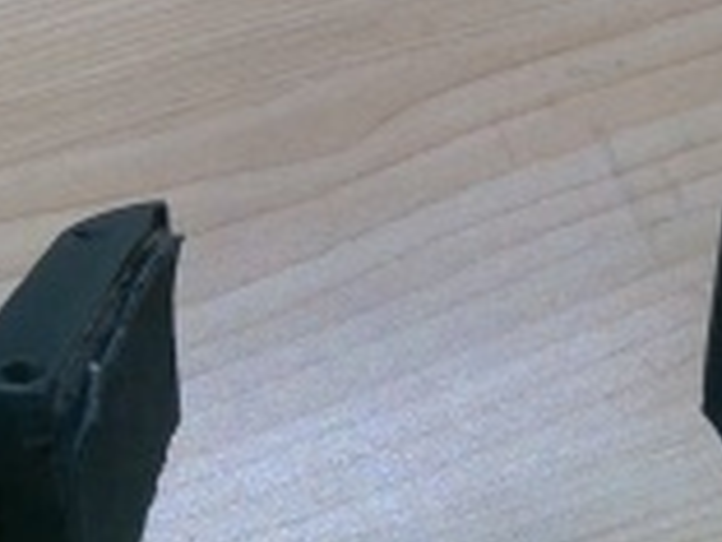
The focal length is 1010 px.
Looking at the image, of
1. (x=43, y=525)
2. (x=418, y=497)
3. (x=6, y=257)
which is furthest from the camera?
(x=6, y=257)

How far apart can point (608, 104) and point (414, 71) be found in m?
0.04

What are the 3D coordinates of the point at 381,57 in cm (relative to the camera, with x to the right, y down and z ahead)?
(0.4, -4.6, 21.4)

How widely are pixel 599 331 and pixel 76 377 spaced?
130 mm

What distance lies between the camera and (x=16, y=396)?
0.07 metres

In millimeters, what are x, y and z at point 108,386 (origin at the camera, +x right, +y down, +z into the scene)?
(-20, 9, 80)

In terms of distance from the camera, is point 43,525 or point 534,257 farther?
point 534,257

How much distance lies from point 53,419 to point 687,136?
0.16 meters

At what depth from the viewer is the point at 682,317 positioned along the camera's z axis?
18.8 cm

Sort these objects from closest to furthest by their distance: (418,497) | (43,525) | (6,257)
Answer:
(43,525) → (418,497) → (6,257)

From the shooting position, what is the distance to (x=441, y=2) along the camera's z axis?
8.63 inches

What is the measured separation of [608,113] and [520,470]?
0.08m

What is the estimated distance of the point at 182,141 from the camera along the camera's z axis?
0.21 metres

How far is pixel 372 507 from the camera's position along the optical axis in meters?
0.18

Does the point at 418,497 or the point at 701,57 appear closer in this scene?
the point at 418,497

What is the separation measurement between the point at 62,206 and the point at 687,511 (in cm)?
13.0

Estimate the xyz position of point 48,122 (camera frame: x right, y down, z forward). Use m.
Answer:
(-0.066, -0.031, 0.209)

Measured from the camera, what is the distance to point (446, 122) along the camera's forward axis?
0.21 metres

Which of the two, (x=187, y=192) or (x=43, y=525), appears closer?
(x=43, y=525)

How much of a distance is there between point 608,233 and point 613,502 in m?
0.05

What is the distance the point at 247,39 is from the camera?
216 mm

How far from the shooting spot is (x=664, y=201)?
198 millimetres

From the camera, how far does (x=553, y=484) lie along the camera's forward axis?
0.18 meters
